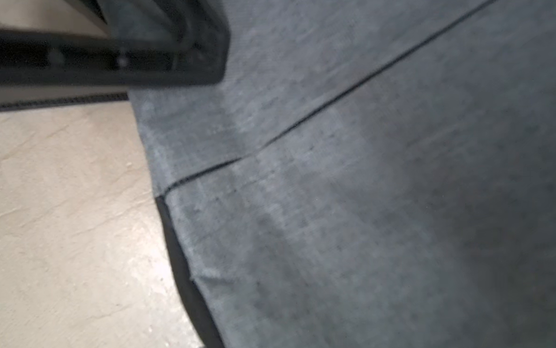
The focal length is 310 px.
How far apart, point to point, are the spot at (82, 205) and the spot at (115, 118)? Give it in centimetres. 3.7 centimeters.
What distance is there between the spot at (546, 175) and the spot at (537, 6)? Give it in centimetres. 3.5 centimeters.
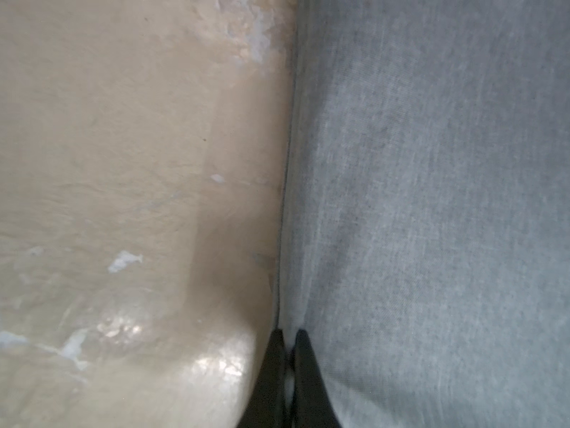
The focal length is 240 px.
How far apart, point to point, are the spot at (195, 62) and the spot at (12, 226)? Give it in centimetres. 9.7 centimeters.
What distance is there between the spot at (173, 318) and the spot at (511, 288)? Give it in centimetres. 14.4 centimeters.
